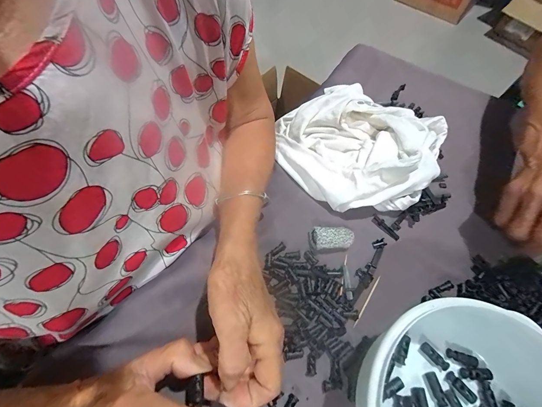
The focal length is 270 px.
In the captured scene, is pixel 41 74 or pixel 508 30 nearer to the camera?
pixel 41 74

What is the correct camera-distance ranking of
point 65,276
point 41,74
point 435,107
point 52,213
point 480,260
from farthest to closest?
point 435,107
point 480,260
point 65,276
point 52,213
point 41,74

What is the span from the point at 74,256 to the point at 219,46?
19.1cm

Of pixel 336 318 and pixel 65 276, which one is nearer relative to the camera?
pixel 65 276

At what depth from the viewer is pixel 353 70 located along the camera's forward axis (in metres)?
0.48

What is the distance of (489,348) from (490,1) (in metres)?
2.08

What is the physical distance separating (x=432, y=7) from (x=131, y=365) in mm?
2016

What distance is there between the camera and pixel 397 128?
31.3cm

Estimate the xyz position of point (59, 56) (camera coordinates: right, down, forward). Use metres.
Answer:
(-0.104, -0.072, 0.130)

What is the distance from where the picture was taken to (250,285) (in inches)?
8.44

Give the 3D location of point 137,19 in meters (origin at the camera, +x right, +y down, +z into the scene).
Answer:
(-0.083, -0.116, 0.164)

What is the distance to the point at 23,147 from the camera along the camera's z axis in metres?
0.13

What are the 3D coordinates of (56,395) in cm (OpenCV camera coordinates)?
(-15.4, 13.7, 20.3)

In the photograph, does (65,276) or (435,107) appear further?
(435,107)

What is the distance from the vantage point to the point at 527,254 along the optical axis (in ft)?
0.97

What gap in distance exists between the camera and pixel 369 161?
0.30 m

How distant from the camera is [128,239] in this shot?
22.4 centimetres

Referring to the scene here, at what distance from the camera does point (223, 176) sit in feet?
0.97

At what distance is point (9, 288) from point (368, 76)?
1.805ft

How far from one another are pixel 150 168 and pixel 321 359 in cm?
22.1

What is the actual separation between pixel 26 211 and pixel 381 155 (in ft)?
1.01

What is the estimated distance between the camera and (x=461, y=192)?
0.34m

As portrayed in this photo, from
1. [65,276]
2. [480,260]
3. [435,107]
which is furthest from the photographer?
[435,107]
